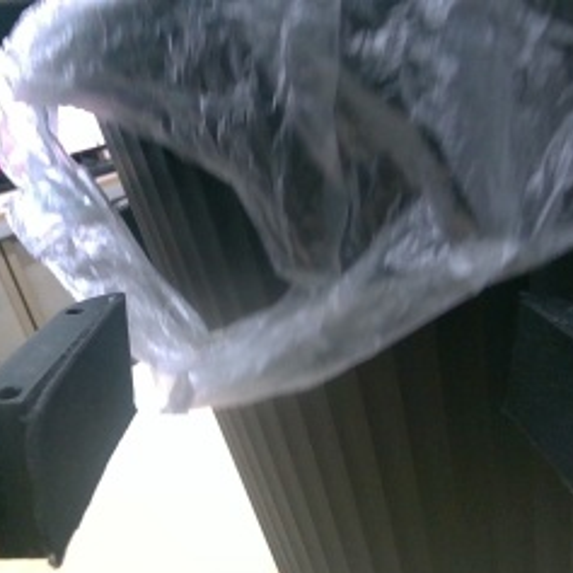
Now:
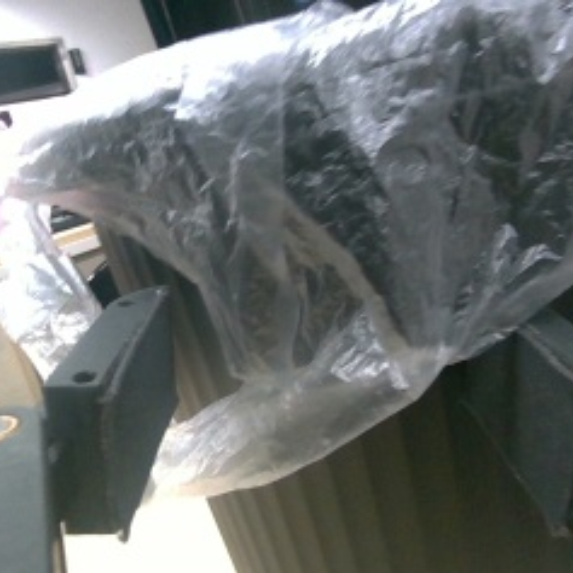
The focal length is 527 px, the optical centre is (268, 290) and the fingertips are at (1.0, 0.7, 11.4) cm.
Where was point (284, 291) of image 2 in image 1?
[332, 184]
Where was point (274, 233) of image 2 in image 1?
[326, 112]
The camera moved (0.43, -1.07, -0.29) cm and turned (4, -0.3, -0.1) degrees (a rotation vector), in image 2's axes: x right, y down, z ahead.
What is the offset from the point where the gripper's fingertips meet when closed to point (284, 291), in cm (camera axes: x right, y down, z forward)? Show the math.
In image 1: (332, 184)
Lens distortion: small
Corrected for the turn = (332, 184) rotated by (-4, 0.3, 0.1) degrees = (334, 222)
Shift in y = 222 − 291 = -69 px
Pixels from centre = 222 − 290 = -68 px
Depth = (focal length × move down − pixels from centre × move ahead) / shift = (527 × (-1.07) − (-68) × (-0.29)) / (-69) = (-563.89 − 19.72) / (-69) = -583.61 / (-69) = 8.5 cm
Right of the camera = (x − centre x) × depth / focal length = (284 − 268) × 8.5 / 527 = 0.3 cm
Down from the camera = (y − centre y) × depth / focal length = (291 − 290) × 8.5 / 527 = 0.0 cm
From the fingertips = (right, down, depth) − fingertips = (0.3, 0.0, 8.5) − (1.0, 0.7, 11.4) = (-0.7, -0.7, -2.9) cm
Would closing now pinch that exact spot? maybe
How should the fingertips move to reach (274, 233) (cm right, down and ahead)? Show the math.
In image 1: (326, 112)
Lens distortion: small
Corrected for the turn = (326, 112) rotated by (-4, 0.3, 0.1) degrees = (328, 152)
Shift in y = 152 − 233 = -81 px
Pixels from centre = 152 − 290 = -138 px
Depth = (focal length × move down − pixels from centre × move ahead) / shift = (527 × (-1.07) − (-138) × (-0.29)) / (-81) = (-563.89 − 40.02) / (-81) = -603.91 / (-81) = 7.5 cm
Right of the camera = (x − centre x) × depth / focal length = (274 − 268) × 7.5 / 527 = 0.1 cm
Down from the camera = (y − centre y) × depth / focal length = (233 − 290) × 7.5 / 527 = -0.8 cm
From the fingertips = (right, down, depth) − fingertips = (0.1, -0.8, 7.5) − (1.0, 0.7, 11.4) = (-0.9, -1.5, -3.9) cm
Would closing now pinch that exact spot? no
